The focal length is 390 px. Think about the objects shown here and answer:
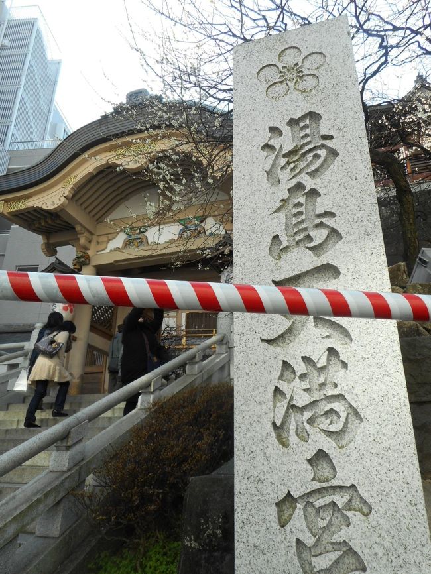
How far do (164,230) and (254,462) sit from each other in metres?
6.62

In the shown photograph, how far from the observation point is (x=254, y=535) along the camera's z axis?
2295 mm

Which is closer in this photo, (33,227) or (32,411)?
(32,411)

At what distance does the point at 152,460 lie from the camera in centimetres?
328

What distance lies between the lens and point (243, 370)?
8.90ft

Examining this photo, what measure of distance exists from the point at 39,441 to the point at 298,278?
7.83 feet

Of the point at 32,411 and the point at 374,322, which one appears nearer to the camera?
the point at 374,322

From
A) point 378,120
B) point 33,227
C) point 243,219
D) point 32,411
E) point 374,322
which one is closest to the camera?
point 374,322

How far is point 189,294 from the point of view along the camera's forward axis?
1.62 m

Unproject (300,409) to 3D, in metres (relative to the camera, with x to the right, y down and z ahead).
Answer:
(0.54, 0.78, 2.46)

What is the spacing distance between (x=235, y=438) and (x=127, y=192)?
7.50m

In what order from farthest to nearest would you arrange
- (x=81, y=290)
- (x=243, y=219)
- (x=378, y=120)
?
(x=378, y=120)
(x=243, y=219)
(x=81, y=290)

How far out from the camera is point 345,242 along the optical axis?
2.79m

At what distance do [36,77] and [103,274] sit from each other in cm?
4450

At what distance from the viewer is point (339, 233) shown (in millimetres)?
2830

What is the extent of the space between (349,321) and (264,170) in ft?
4.73

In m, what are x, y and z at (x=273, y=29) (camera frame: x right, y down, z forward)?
(0.88, -3.89, 5.87)

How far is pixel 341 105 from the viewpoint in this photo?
322 centimetres

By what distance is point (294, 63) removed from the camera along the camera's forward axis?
3506 millimetres

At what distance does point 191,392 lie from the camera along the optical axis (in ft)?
15.9

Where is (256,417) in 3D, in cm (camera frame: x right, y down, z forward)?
(27, 85, 255)

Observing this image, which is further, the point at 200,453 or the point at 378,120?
the point at 378,120

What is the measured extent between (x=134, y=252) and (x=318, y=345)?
6605 mm
